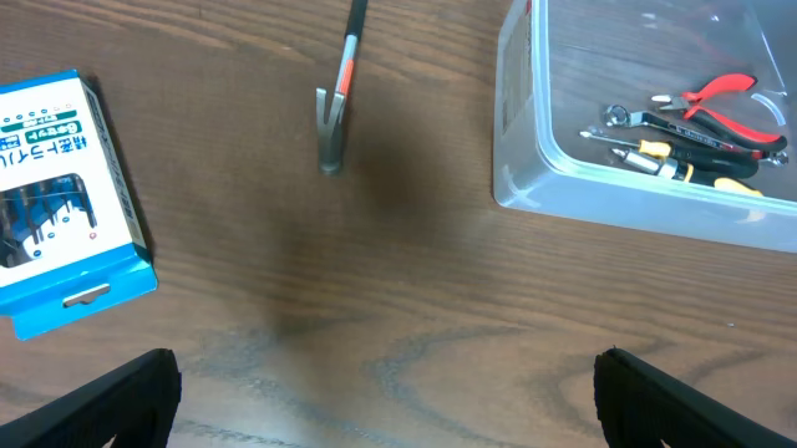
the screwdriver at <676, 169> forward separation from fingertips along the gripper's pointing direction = 22.8 cm
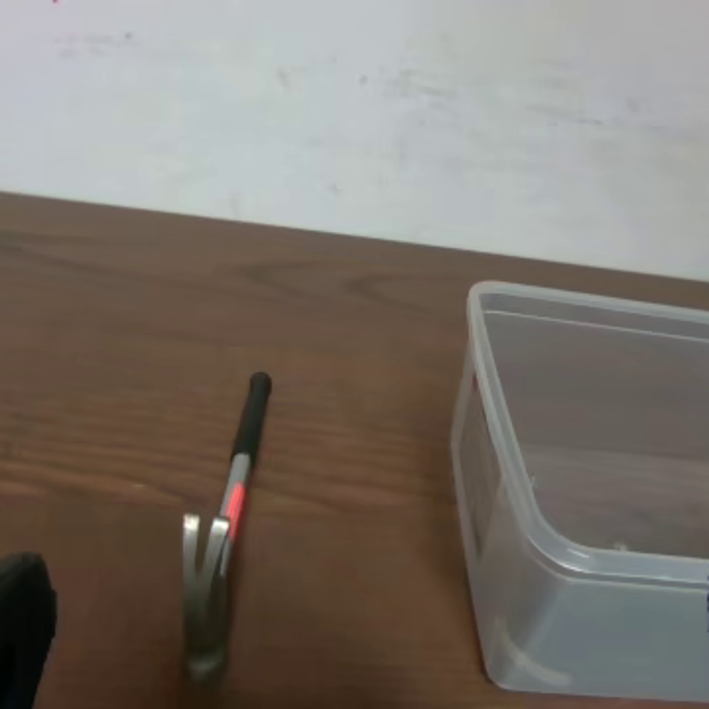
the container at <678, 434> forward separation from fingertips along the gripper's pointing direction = 27.0 cm
